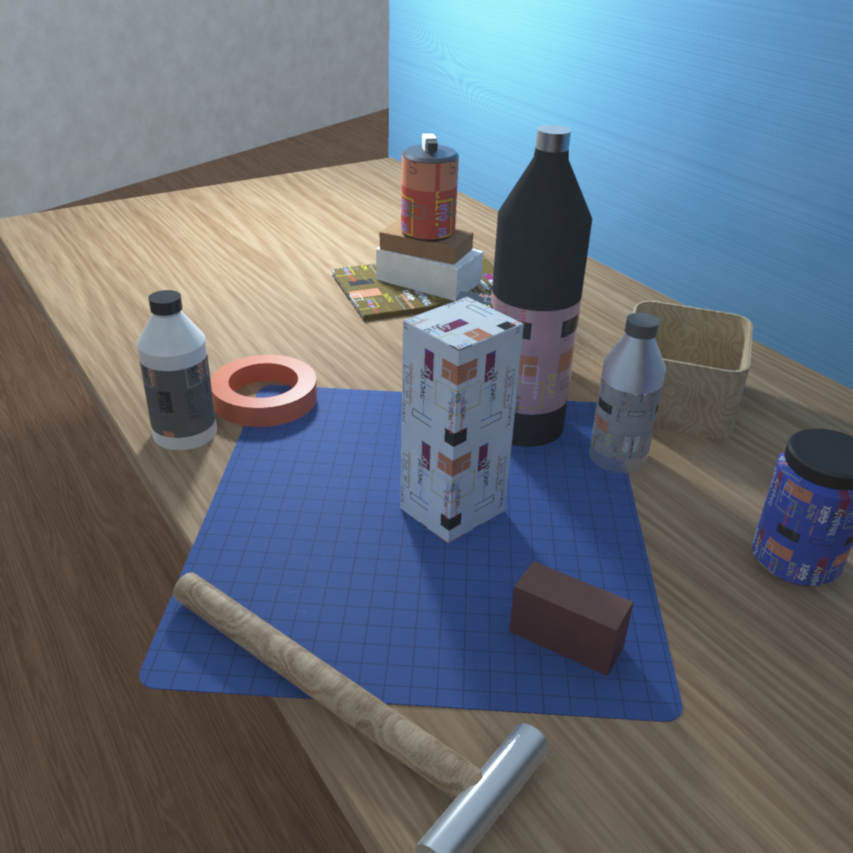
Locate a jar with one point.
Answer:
(809, 509)

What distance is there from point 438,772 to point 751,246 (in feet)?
2.623

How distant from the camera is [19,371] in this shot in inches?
86.22

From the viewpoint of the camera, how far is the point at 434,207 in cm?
112.5

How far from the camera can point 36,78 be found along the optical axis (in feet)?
9.724

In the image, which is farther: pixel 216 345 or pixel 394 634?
pixel 216 345

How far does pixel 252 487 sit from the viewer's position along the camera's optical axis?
0.830 metres

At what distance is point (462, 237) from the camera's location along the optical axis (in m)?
1.170

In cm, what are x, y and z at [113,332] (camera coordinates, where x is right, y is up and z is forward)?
(-39.4, 11.8, 108.8)

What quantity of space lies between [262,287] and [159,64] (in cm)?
257.4

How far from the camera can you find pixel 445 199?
1125 mm

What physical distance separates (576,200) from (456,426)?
24.4 centimetres

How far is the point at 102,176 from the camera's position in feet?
10.851

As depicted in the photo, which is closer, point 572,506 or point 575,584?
point 575,584

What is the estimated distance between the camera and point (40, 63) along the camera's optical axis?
2959 mm

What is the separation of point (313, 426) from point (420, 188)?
0.378 meters

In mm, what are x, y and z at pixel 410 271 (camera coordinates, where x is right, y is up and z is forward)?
(-22, 212, 1185)

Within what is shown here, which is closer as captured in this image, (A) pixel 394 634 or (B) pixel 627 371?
(A) pixel 394 634
